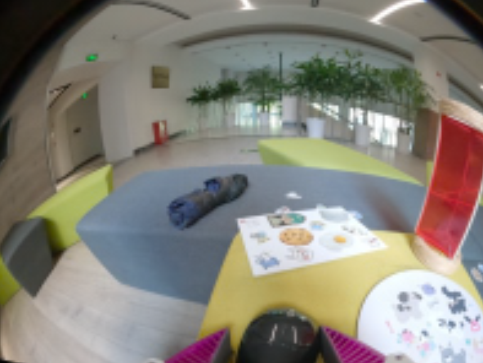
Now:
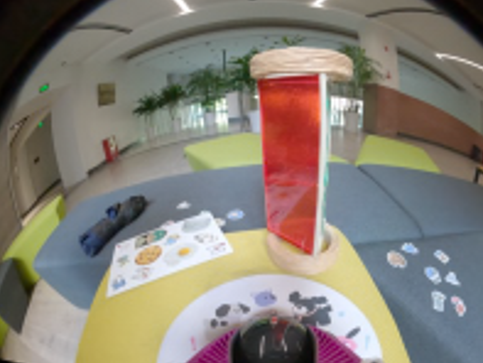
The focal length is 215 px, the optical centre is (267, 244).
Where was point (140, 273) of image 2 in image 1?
[297, 254]
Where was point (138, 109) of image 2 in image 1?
[192, 98]
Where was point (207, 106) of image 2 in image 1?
[261, 106]
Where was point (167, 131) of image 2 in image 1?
[219, 124]
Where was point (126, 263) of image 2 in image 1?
[266, 241]
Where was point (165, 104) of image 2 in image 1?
[220, 97]
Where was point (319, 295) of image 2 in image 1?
[457, 290]
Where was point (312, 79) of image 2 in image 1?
[481, 136]
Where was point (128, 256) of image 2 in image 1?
[266, 233]
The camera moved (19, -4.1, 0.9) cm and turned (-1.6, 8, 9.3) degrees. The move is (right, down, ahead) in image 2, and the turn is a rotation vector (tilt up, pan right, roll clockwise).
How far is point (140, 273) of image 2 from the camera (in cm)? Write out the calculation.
Match in image 1: (297, 254)
Lens distortion: too large to triangulate
Depth by eye ≈ 28.2 cm
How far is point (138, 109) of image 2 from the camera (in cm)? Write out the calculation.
Match in image 1: (192, 98)
Lens distortion: too large to triangulate
Depth by eye ≈ 436.4 cm
